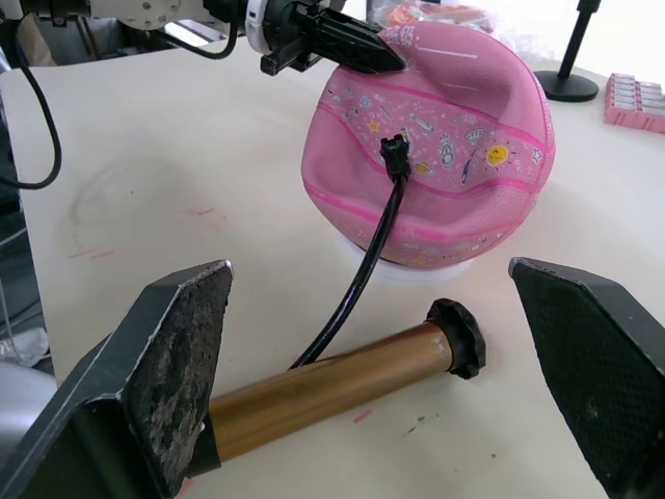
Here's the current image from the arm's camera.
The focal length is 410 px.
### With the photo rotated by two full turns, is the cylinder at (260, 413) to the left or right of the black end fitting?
Left

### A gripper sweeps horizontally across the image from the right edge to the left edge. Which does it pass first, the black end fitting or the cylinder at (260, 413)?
The black end fitting

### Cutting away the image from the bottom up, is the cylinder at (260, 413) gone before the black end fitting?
Yes

